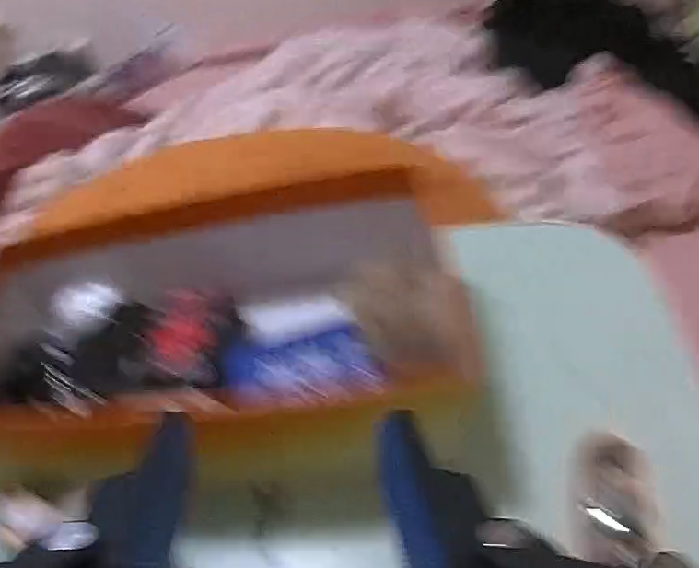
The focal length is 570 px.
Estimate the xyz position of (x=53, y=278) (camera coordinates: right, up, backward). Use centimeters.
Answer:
(-18.3, 0.4, -32.1)

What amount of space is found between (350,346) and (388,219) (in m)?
0.071

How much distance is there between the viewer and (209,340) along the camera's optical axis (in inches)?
11.62

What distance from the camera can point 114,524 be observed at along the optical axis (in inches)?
3.04

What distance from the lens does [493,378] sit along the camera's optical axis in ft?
0.869

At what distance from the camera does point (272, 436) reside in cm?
21.8

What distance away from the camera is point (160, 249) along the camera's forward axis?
31.7 centimetres

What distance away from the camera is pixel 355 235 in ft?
1.016

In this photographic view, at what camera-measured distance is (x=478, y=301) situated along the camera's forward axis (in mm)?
302

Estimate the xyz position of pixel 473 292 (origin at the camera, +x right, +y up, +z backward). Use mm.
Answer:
(68, -4, -307)

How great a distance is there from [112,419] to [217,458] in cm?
5.0

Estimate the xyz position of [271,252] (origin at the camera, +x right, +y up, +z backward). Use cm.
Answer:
(-4.4, 1.8, -31.7)

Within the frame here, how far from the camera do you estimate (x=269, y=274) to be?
323mm

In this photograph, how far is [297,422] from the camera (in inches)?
8.28
